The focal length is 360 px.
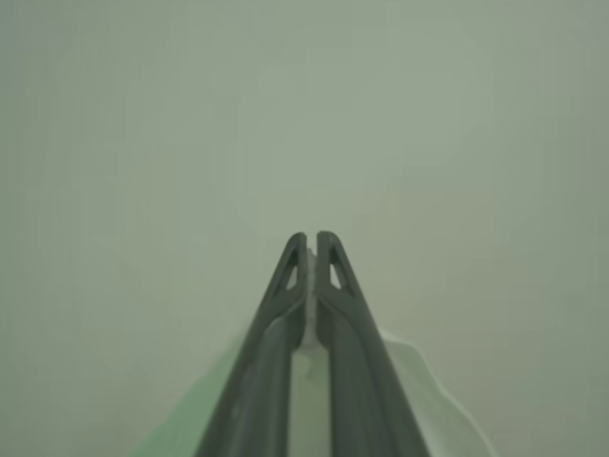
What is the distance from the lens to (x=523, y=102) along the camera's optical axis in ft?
1.267

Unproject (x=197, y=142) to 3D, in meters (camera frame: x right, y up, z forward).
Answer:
(-0.107, 0.086, 0.356)

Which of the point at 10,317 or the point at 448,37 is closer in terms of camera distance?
the point at 10,317

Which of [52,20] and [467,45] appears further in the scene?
[467,45]

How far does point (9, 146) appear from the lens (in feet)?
0.993

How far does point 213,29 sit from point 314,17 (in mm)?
107

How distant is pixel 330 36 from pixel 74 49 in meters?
0.258

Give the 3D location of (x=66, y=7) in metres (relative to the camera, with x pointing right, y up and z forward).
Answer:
(-0.236, 0.219, 0.341)

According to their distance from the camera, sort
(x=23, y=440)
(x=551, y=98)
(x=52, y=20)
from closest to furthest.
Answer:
1. (x=23, y=440)
2. (x=52, y=20)
3. (x=551, y=98)

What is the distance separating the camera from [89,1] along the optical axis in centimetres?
34.6

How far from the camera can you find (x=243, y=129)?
359mm

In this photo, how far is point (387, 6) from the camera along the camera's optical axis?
15.12 inches

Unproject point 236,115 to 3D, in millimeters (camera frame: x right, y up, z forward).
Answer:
(-68, 114, 359)

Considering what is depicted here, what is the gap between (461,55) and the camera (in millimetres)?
388

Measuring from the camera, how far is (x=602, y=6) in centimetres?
39.3

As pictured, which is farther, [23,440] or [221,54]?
[221,54]

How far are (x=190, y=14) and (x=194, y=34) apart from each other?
0.022 m

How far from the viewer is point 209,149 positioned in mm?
358

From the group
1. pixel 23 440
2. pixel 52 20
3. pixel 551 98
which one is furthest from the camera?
pixel 551 98

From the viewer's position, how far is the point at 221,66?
14.20 inches

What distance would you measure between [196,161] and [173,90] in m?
0.074

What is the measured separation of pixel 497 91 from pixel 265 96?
25.6cm

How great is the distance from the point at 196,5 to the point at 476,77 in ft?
1.014
